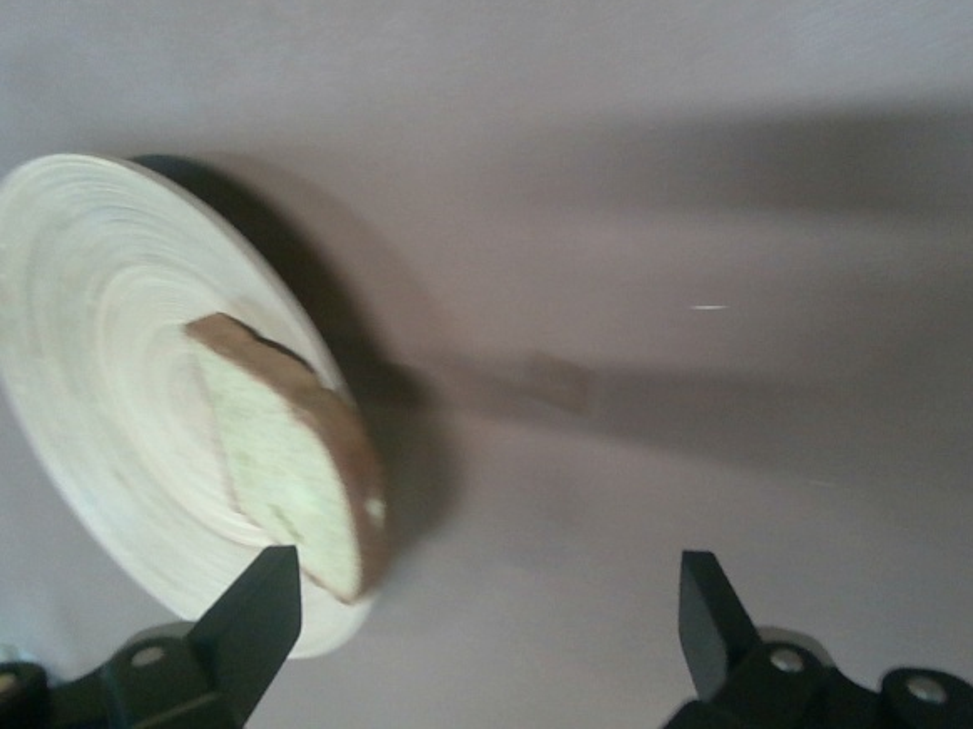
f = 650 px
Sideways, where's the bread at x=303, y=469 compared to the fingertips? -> left: 0.087 m
